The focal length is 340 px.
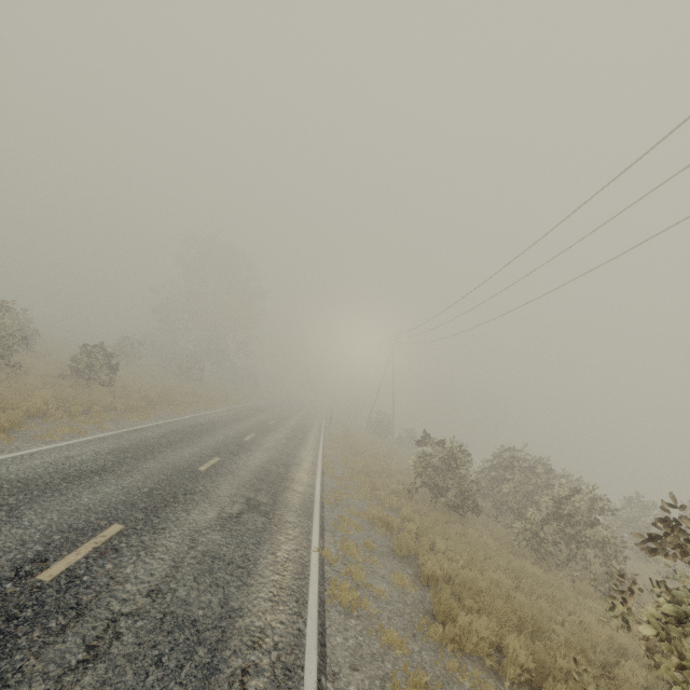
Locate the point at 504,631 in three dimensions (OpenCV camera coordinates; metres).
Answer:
(2.94, 5.29, 6.38)

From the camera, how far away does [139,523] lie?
640cm

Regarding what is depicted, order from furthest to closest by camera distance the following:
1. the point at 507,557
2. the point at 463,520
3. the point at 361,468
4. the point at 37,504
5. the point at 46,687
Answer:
the point at 361,468
the point at 463,520
the point at 507,557
the point at 37,504
the point at 46,687

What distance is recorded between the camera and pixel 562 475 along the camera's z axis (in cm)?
1808

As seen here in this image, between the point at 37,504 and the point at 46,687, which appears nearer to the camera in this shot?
the point at 46,687

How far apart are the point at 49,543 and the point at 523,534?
12.9 meters

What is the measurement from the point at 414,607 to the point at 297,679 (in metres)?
3.49

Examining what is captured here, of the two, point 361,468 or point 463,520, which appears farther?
point 361,468

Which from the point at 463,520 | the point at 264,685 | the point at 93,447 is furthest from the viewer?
the point at 463,520

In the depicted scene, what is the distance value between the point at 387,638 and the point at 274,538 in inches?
118

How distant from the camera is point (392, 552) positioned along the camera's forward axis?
9156 mm

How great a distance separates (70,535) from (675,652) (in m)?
8.53

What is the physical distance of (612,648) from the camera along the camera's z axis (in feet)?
23.1

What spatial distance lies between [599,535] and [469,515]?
5747mm

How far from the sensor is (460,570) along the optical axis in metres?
7.94

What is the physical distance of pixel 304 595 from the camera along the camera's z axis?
591cm

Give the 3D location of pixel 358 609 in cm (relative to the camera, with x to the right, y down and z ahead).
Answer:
(24, 479, 625)

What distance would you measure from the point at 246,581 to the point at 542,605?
703 centimetres

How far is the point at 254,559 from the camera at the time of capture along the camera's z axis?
21.2ft

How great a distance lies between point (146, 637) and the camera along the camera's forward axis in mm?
4059

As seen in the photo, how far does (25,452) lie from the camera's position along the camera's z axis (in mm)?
8266

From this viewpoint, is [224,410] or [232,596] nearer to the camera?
[232,596]
